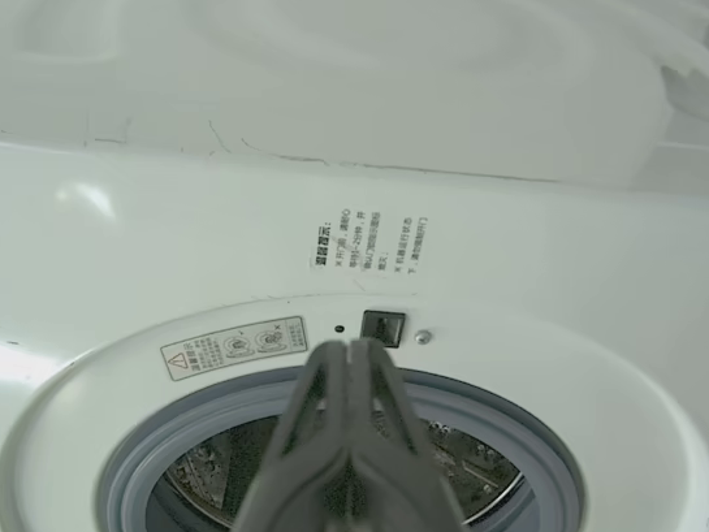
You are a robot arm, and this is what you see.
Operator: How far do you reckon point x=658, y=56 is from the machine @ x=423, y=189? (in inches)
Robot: 12
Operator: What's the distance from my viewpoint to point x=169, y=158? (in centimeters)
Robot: 26
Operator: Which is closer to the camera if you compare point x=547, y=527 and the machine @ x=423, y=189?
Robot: machine @ x=423, y=189
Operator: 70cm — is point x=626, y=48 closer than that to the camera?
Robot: yes
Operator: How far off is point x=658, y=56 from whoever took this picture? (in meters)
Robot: 0.47
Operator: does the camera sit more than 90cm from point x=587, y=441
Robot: no
